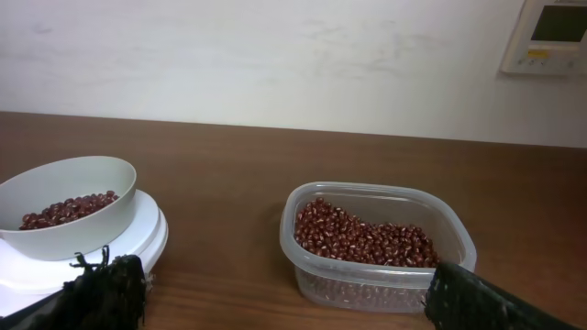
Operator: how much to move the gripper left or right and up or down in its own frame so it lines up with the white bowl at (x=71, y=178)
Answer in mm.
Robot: left by 239 mm, down by 75 mm
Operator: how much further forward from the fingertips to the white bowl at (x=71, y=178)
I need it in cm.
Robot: 21 cm
